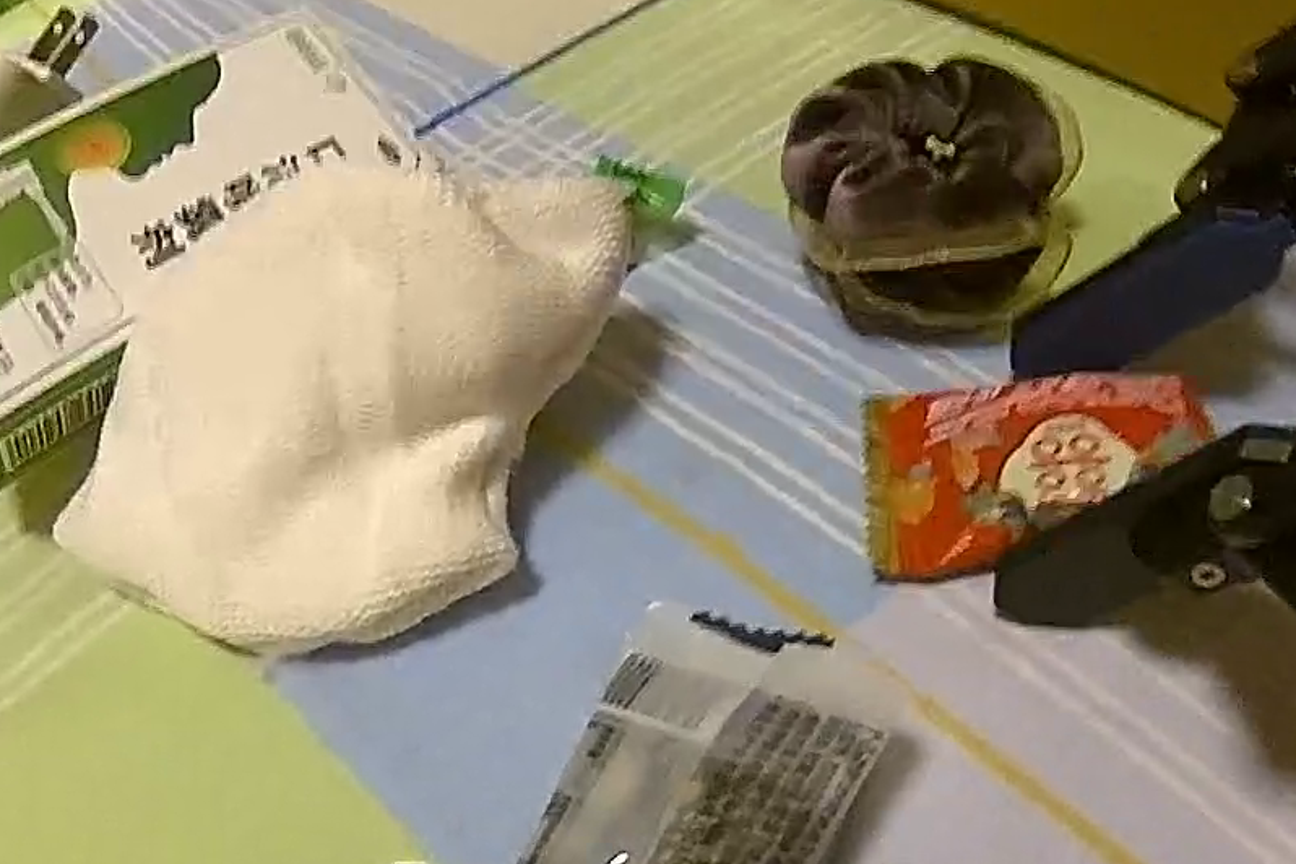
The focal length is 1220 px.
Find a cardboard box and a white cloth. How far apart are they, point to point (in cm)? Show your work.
Cardboard box: at (8, 270), depth: about 20.1 cm
White cloth: at (343, 372), depth: about 18.9 cm
Difference in the image plane: about 7.7 cm
Depth difference = 20.1 - 18.9 = 1.2 cm
Distance = sqrt(difference in the image plane^2 + depth difference^2) = sqrt(7.7^2 + 1.2^2) = 7.8 cm
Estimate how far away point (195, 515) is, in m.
0.195
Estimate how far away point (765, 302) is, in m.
0.244
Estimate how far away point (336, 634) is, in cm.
19.5
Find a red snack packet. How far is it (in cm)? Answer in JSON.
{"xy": [965, 475], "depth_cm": 20.0}
